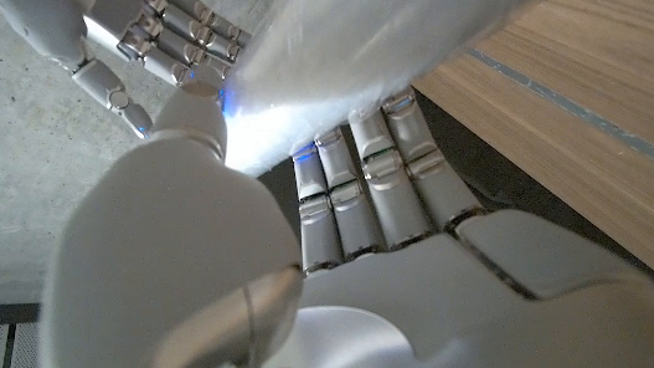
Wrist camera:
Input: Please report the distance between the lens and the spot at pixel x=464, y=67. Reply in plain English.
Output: About 0.398m from the camera.
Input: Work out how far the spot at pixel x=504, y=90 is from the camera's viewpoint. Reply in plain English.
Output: Looks like 0.356m.
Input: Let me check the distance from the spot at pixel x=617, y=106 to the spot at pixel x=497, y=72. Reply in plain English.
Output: About 0.130m, straight-line.
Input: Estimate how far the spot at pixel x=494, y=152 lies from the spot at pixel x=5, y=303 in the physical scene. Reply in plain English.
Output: About 1.741m apart.
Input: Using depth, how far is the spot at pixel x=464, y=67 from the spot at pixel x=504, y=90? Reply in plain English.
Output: I get 0.066m.
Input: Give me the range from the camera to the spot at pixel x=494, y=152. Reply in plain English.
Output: It's roughly 0.542m from the lens.
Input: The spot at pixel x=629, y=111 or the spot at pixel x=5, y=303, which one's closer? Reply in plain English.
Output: Should be the spot at pixel x=629, y=111.
